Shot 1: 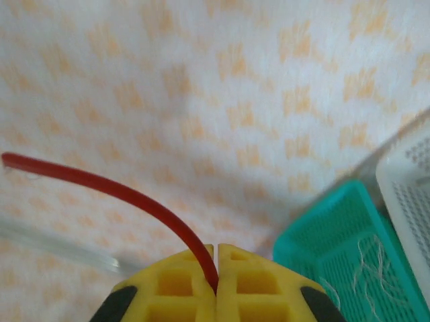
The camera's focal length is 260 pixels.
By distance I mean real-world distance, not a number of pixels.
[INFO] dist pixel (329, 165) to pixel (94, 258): 72.1 cm
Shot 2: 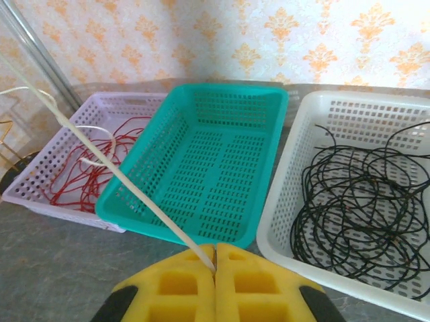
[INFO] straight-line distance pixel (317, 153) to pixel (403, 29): 24.2 cm
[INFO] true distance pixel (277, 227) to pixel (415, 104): 32.3 cm
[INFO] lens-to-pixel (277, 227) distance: 38.2 cm
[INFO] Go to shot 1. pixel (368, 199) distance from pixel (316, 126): 14.8 cm
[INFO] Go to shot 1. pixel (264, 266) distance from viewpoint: 7.3 cm
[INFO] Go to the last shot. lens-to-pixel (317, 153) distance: 52.5 cm
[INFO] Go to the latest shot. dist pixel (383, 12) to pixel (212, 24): 28.5 cm
